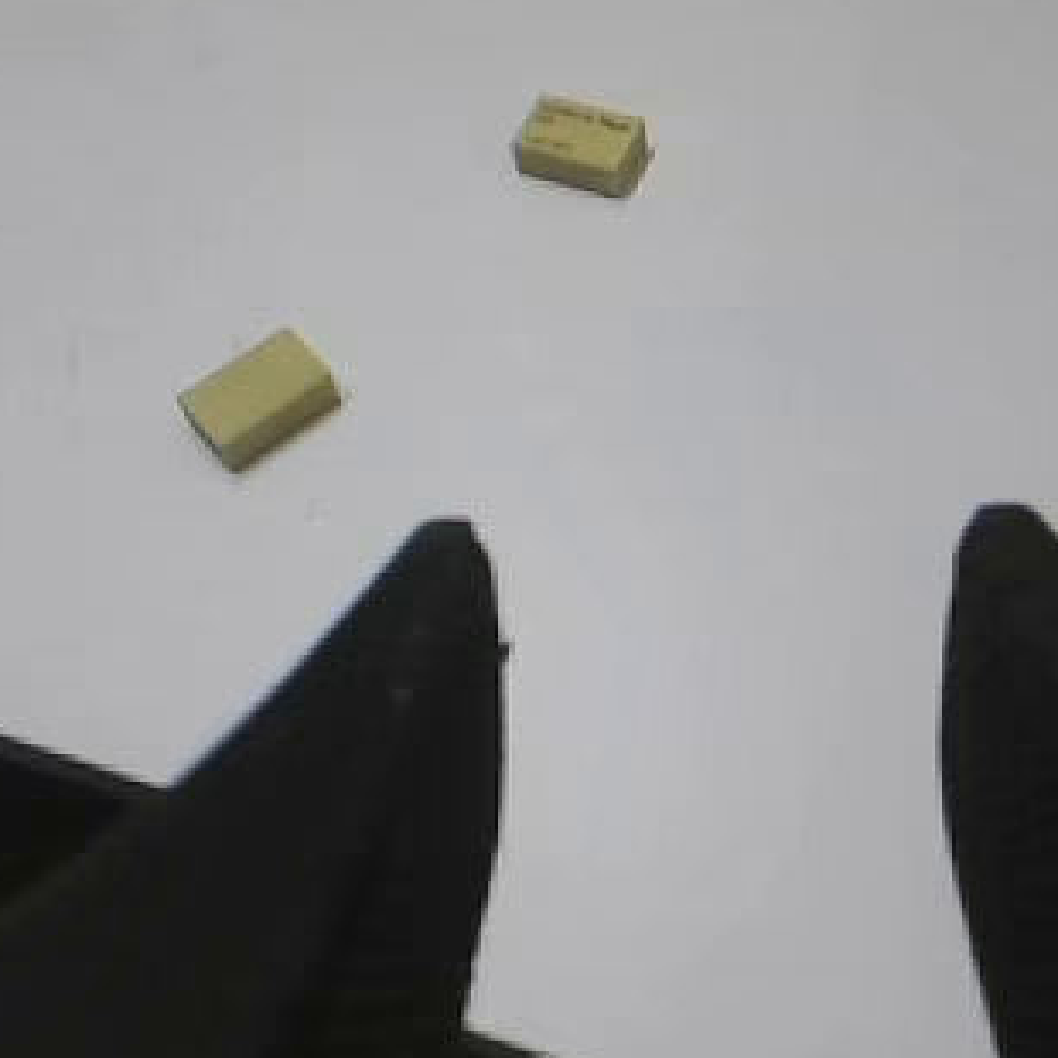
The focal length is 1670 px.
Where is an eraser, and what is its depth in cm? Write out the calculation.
Location: (267, 394)
Opposite edges: (202, 439), (318, 361)
Size in pixels = √((318 - 202)² + (439 - 361)²) = 140 px
Physical size ≈ 3.2 cm
Distance = focal length × physical size / size in pixels = 1670 × 3.2 / 140 = 38.2 cm
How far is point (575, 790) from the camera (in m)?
0.346
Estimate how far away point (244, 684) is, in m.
0.363
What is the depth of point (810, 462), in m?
0.392
